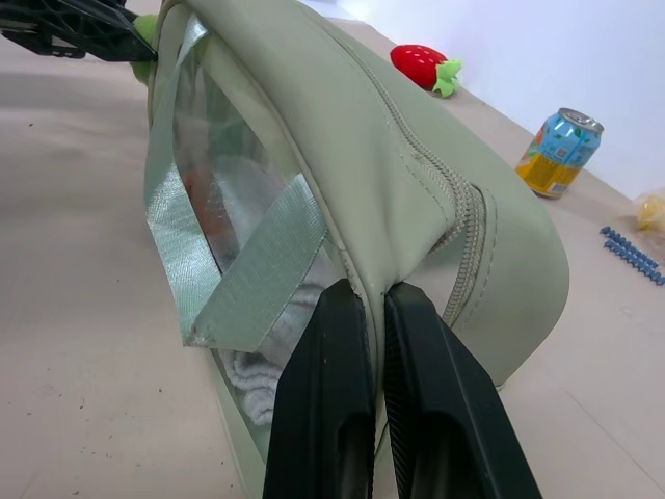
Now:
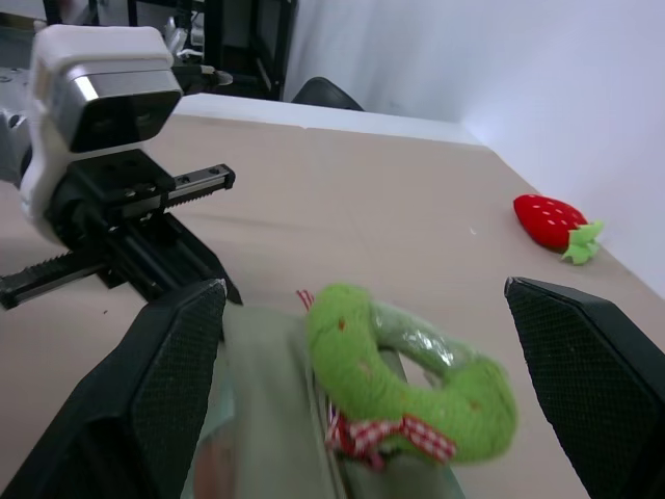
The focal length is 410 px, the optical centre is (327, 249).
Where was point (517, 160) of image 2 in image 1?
[391, 28]
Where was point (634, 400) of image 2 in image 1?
on the gripper
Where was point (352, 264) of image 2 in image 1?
hidden
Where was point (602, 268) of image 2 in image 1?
[464, 101]
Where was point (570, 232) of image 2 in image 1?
[437, 67]
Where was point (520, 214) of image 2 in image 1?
[395, 61]
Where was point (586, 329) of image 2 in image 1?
on the gripper
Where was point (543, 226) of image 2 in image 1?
[416, 66]
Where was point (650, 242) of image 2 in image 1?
[496, 72]
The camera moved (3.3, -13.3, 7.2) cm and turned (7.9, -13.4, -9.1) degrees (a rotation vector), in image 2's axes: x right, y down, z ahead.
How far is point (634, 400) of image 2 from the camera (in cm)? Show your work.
Same point in image 1: it moves with the camera, so can't triangulate
Depth ≈ 6.2 cm
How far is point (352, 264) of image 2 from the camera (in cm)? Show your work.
Same point in image 1: hidden, so can't triangulate
Depth ≈ 42.3 cm
